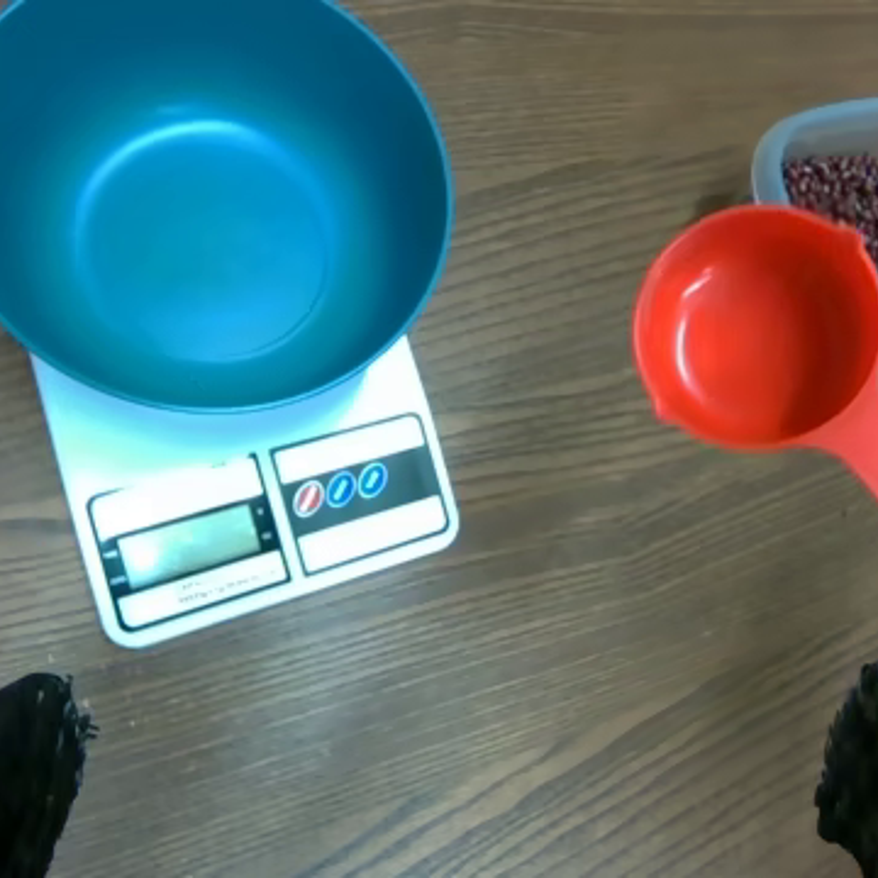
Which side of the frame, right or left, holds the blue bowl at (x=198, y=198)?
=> left
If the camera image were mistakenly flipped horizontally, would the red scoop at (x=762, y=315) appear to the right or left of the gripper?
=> left
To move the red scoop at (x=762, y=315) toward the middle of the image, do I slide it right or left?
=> left
